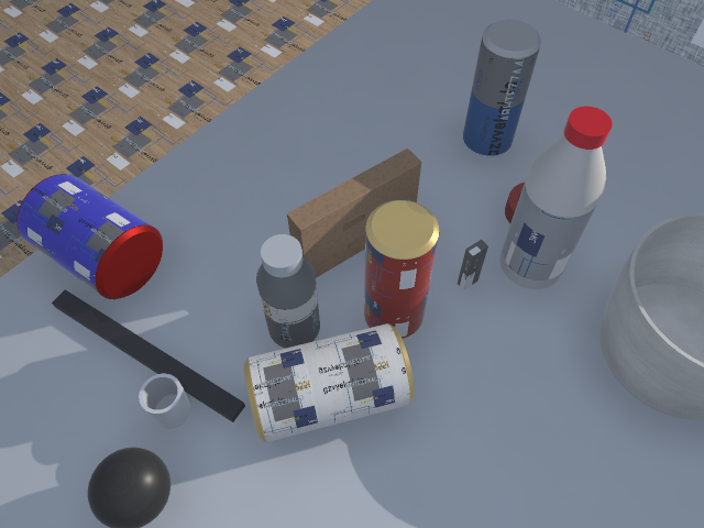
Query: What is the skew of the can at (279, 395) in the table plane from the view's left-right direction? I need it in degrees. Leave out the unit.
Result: 15
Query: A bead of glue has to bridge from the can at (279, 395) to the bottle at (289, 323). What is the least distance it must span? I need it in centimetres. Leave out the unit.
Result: 1.7
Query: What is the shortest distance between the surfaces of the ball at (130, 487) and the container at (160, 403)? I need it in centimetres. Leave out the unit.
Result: 2.5
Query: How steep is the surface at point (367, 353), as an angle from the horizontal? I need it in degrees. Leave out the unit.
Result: 1
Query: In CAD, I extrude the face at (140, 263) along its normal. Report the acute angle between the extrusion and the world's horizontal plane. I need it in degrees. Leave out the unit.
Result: 0
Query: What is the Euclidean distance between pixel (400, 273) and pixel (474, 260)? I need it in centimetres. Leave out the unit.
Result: 10.8
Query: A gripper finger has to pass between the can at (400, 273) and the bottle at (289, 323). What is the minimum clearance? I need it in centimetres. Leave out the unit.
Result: 3.9
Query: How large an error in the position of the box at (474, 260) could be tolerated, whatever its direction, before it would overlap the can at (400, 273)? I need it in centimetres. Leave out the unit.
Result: 4.1
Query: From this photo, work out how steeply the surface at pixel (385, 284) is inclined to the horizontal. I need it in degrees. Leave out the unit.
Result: 90
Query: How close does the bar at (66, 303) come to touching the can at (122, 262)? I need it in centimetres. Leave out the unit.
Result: 1.5
